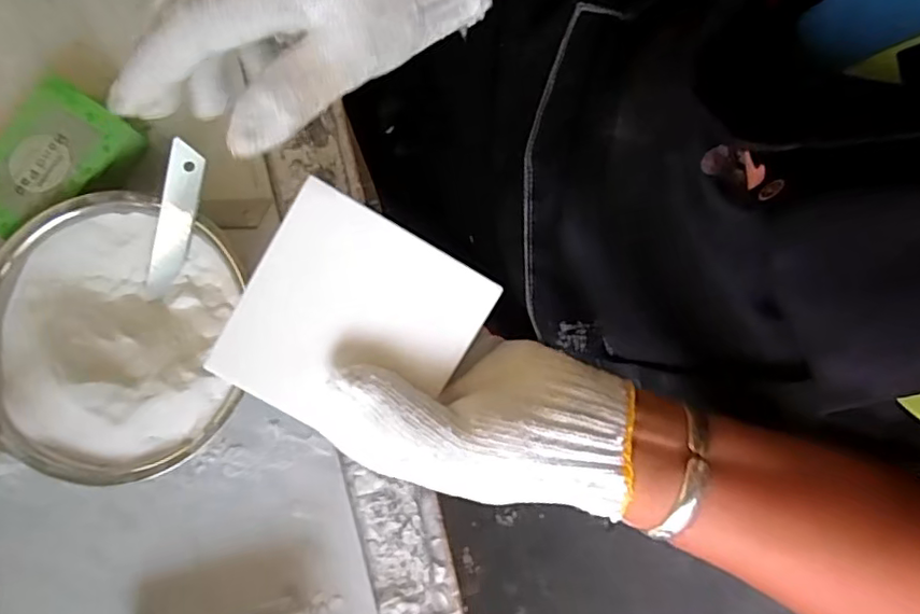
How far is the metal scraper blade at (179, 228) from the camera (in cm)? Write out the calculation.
Edges: (189, 144), (161, 298)
Physical span ≈ 8.4 cm
Span in pixels = √((189 - 161)² + (298 - 144)²) = 157 px
Focal length ≈ 620 px
Distance from the camera = focal length · physical span / span in pixels = 620 · 8.4 / 157 = 33.2 cm
